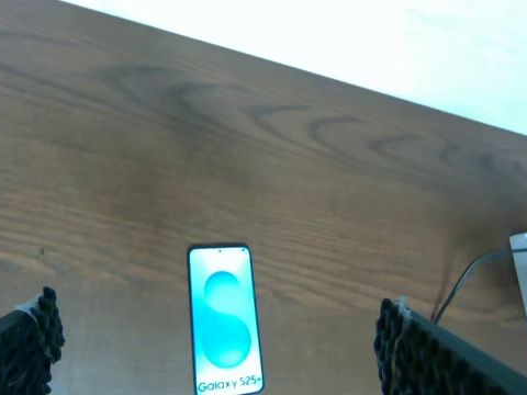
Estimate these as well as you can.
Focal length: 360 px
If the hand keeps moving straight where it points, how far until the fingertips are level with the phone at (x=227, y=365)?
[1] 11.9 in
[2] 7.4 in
2
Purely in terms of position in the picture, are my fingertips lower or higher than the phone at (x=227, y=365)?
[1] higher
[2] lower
1
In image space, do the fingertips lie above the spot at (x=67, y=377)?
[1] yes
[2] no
1
